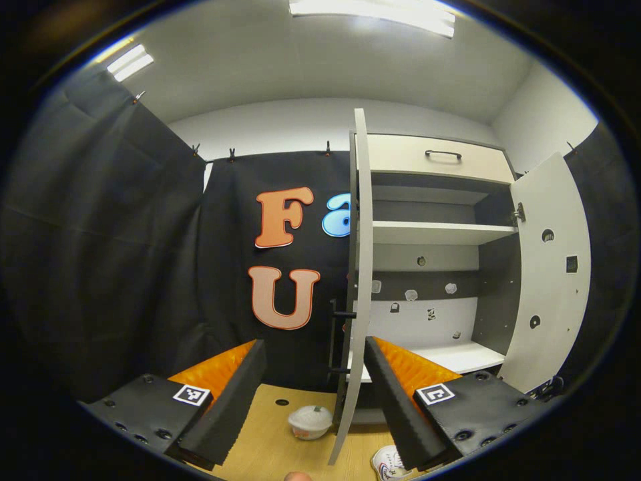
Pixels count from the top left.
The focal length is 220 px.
the surface at (390,143) to the surface at (491,223) straight line (metres)	0.48
camera-to-surface at (325,356) distance (metres)	0.80
d(the handle at (443,155), the surface at (452,379)) (metres)	0.63
